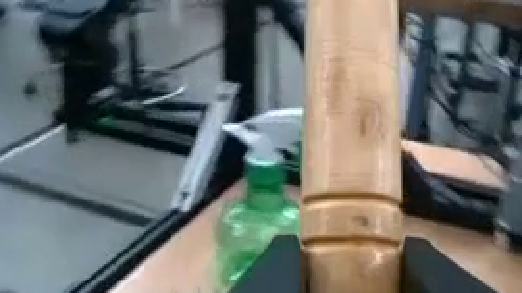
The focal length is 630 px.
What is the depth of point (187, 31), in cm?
410.4
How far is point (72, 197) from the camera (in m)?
2.31
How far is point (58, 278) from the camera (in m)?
1.88
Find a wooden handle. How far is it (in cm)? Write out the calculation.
Location: (351, 128)
Edges: (305, 120), (399, 120)
Apparent size = 399 - 305 = 94 px
Real size ~ 1.7 cm
Depth = focal length * real size / apparent size = 630 * 1.7 / 94 = 11.4 cm
